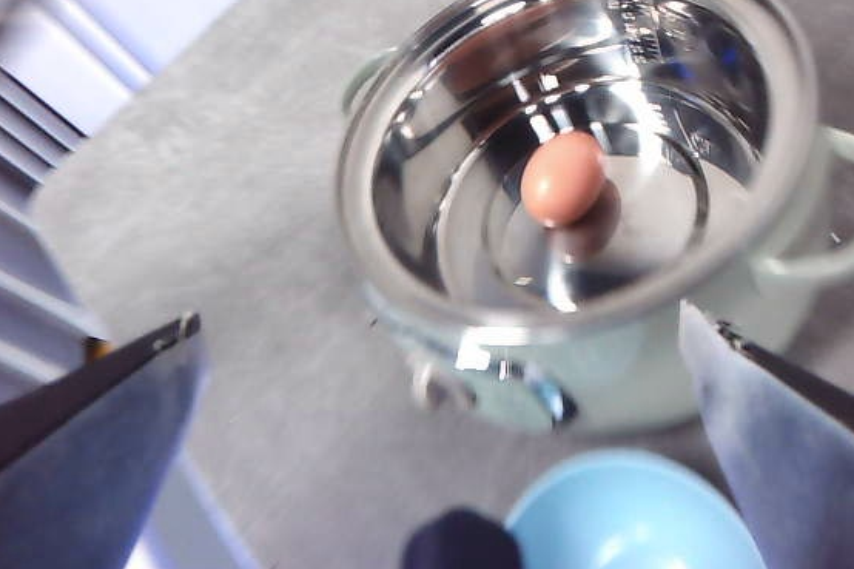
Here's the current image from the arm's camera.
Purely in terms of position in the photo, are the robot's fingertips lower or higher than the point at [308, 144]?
Lower
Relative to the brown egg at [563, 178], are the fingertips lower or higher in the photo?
Lower
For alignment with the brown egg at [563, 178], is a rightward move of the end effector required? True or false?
True
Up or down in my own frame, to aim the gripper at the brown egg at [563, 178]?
Down
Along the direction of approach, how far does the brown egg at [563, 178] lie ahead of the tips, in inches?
9 inches
